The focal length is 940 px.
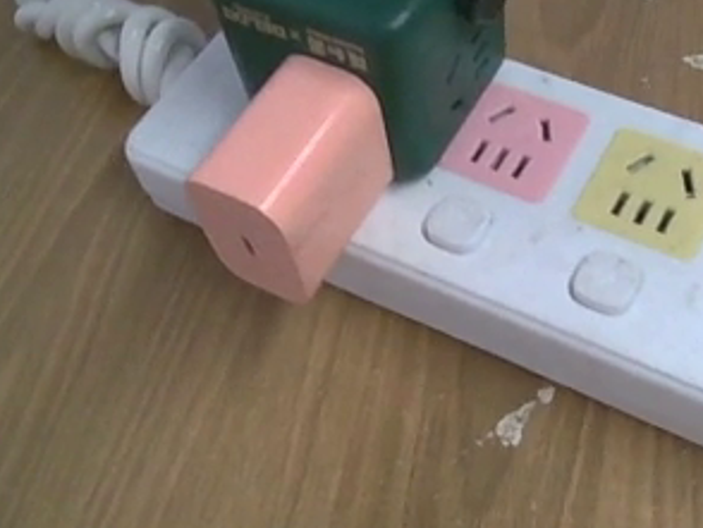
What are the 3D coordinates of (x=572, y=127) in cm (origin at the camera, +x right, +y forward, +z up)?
(6.0, 25.2, 3.7)

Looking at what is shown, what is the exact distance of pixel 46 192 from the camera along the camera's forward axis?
0.317 metres

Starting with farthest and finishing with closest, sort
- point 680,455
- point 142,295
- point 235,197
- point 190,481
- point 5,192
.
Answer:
point 5,192, point 142,295, point 190,481, point 680,455, point 235,197

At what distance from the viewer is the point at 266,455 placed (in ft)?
0.828

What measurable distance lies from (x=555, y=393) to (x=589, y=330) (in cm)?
3.2

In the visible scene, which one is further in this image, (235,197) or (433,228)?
(433,228)

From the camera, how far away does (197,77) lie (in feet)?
0.945

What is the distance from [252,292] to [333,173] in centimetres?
7.5

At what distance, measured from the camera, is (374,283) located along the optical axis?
0.836ft

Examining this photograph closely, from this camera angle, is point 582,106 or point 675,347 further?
point 582,106

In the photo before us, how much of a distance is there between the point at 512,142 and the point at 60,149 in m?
0.157

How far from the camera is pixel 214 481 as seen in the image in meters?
0.252

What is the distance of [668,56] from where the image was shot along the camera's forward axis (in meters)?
0.301

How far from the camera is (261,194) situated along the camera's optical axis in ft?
0.674

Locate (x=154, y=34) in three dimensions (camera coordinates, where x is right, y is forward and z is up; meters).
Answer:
(-0.060, 0.301, 0.070)

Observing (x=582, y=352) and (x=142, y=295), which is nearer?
(x=582, y=352)

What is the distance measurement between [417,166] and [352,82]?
33 mm

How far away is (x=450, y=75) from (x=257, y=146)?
55mm

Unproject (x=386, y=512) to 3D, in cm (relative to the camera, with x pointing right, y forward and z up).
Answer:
(0.9, 23.7, -6.3)

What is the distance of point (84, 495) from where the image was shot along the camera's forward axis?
25.6cm

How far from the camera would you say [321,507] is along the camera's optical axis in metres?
0.241

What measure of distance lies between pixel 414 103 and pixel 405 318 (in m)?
0.068

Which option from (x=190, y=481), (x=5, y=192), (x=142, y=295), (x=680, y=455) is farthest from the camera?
(x=5, y=192)
